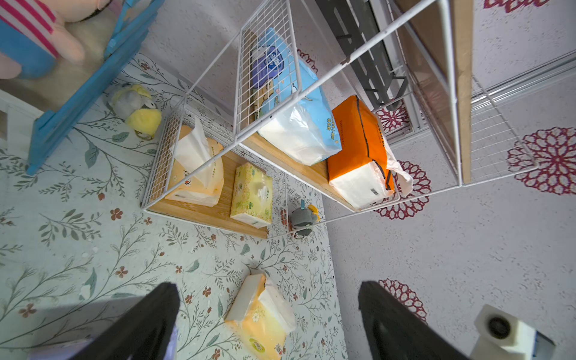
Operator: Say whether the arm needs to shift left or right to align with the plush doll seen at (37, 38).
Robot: For the plush doll seen at (37, 38), it's left.
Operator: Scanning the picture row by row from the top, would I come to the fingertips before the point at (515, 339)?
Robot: Yes.
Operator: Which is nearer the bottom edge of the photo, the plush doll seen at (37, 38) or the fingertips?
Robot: The fingertips are nearer the bottom of the photo than the plush doll seen at (37, 38).
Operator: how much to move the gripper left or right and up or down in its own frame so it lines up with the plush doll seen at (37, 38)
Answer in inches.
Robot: It's 9.5 inches left and 4.6 inches up.
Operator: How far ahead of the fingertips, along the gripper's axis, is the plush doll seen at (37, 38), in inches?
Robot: Estimated 7.1 inches.
